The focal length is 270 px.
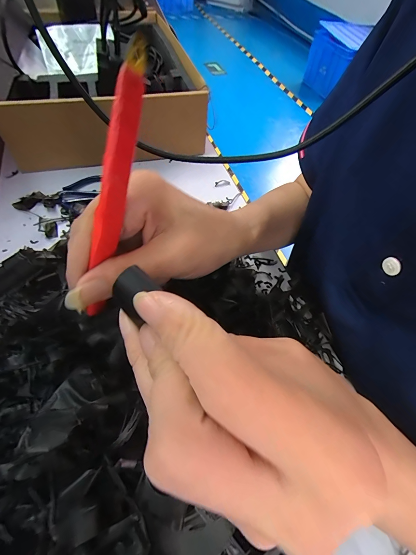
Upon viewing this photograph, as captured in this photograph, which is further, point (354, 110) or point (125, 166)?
point (354, 110)

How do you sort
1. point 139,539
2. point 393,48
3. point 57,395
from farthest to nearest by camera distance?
point 393,48, point 57,395, point 139,539

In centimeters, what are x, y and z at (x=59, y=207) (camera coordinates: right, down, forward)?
(-17.9, -8.3, 32.4)

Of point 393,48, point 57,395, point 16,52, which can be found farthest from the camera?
point 16,52

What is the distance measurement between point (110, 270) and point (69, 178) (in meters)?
0.31

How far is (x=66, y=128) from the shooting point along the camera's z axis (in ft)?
1.17

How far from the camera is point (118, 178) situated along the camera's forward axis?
0.399 feet

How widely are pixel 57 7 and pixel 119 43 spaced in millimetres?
287

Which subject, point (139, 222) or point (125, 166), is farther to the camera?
point (139, 222)

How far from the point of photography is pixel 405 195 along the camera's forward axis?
0.530 ft

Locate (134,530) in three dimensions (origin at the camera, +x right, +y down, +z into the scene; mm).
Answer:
(-31, 108, 115)

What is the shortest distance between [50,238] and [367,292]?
31.2cm

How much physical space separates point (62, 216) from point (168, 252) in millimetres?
239

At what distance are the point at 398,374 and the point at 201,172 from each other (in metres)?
0.41

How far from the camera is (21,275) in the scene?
231mm

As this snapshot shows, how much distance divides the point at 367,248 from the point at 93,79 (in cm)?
41.8

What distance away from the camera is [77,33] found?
1.459ft

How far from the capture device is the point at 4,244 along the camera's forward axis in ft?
0.96

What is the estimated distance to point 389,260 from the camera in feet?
0.56

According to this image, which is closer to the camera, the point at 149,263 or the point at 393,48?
the point at 149,263

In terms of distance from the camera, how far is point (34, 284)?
22.8 cm

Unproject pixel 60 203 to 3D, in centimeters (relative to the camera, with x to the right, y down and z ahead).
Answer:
(-17.9, -9.0, 32.7)

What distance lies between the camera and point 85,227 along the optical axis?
0.13 m
